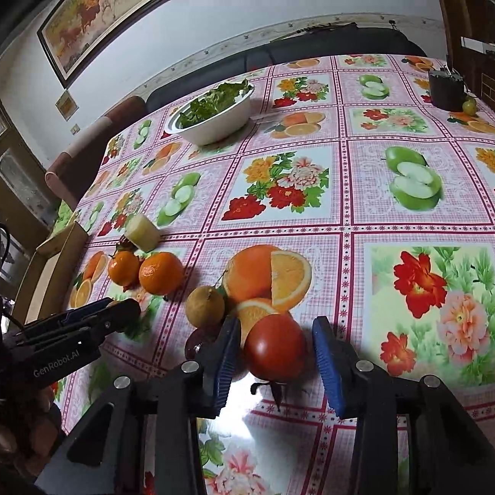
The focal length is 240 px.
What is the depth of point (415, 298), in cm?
11.9
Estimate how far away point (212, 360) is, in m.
0.084
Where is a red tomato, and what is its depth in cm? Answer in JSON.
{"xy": [275, 348], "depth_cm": 10.5}
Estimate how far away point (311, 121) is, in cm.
26.9
